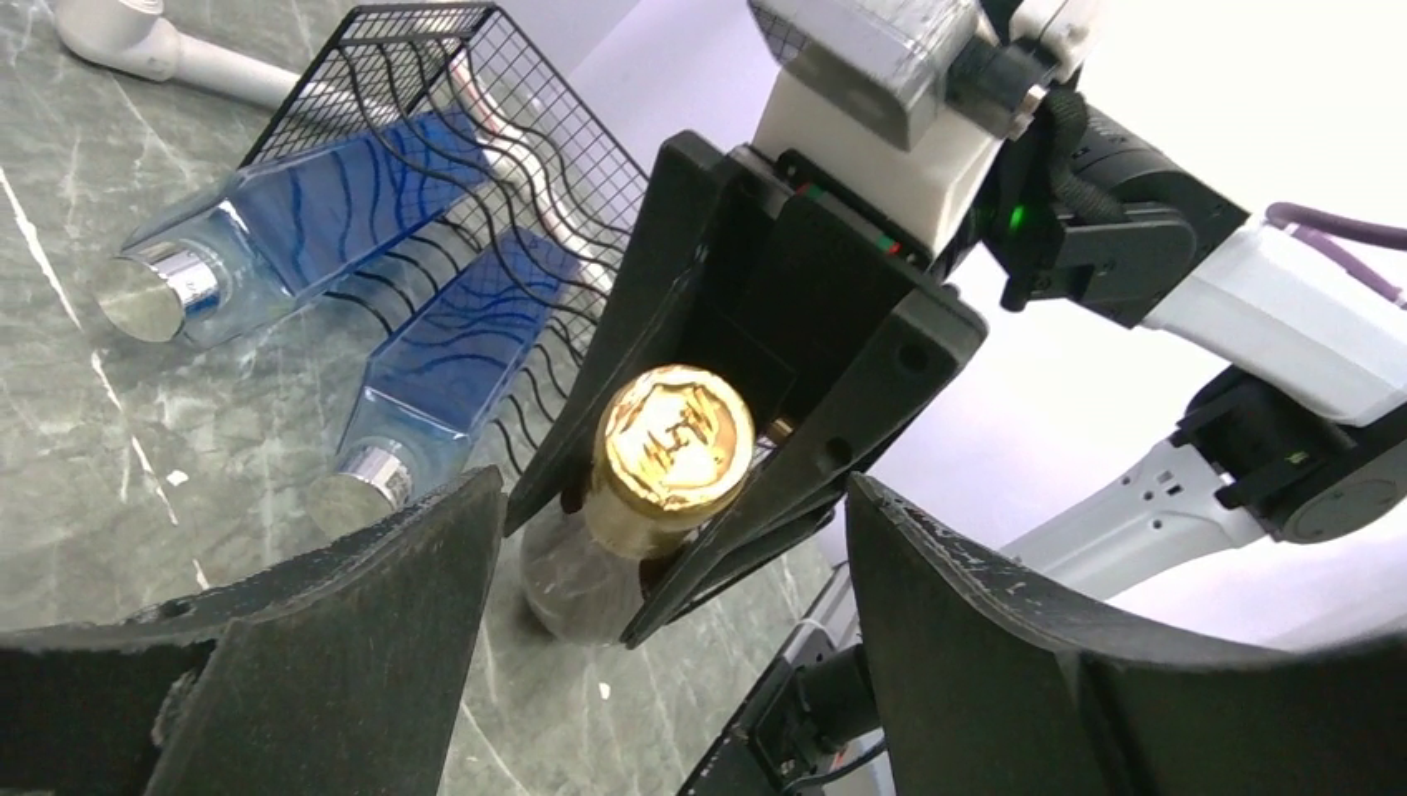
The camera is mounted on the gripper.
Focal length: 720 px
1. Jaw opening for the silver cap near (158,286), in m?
My estimate is 0.041 meters.
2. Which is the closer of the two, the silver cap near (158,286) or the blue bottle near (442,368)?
the silver cap
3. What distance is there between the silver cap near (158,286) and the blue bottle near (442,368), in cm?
11.2 centimeters or so.
